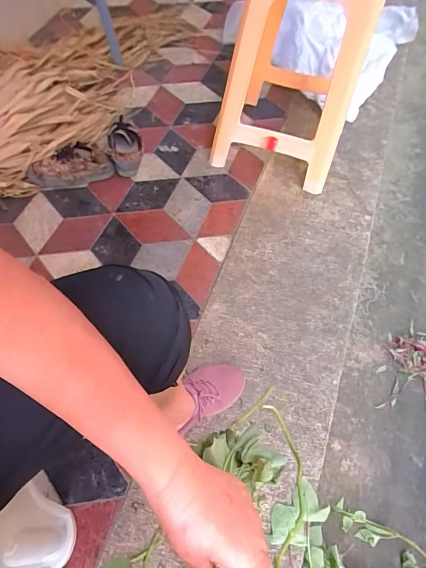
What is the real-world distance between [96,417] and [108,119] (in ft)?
3.887

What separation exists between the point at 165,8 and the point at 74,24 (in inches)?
13.81

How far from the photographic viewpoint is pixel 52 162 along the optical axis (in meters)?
1.005

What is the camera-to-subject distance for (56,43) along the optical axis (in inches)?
55.09

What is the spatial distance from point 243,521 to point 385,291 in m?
1.038

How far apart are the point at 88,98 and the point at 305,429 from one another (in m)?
1.189

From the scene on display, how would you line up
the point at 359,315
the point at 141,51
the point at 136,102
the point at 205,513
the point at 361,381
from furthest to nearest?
the point at 141,51, the point at 136,102, the point at 359,315, the point at 361,381, the point at 205,513

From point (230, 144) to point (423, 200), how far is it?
715 millimetres

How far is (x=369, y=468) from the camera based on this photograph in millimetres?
881

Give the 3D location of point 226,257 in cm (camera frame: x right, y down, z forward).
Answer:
(2.4, -5.5, 94.5)

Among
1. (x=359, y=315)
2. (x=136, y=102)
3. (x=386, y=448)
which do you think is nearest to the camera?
(x=386, y=448)

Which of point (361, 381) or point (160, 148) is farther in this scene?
point (160, 148)

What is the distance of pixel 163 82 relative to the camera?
4.560ft

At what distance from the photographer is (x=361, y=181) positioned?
1.149m

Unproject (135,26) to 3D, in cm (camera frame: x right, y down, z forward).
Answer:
(-30.6, -91.9, 147.3)

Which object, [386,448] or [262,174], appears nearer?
[386,448]

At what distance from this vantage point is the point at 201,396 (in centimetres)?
63.4

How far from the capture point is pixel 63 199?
1.024m

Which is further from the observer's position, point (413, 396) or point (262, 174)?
point (262, 174)

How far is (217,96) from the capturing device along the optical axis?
1313 millimetres

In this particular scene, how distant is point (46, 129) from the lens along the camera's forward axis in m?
1.091

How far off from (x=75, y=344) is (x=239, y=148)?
0.993 meters

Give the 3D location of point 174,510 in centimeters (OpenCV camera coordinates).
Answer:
(-2.9, 17.1, 24.1)
